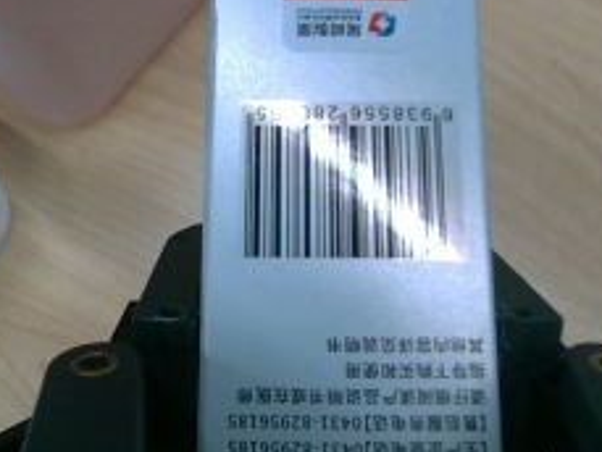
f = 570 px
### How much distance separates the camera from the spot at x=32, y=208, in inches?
I'd say 9.0 in.

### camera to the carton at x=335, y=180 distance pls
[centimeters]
Maybe 7.6 cm.

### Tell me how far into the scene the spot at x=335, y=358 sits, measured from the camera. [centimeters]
I'd say 7.1 cm.

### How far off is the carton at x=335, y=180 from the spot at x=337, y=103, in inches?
Around 0.4 in.

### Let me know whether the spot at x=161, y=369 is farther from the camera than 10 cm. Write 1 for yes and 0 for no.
0

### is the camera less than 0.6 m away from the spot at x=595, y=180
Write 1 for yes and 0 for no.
1

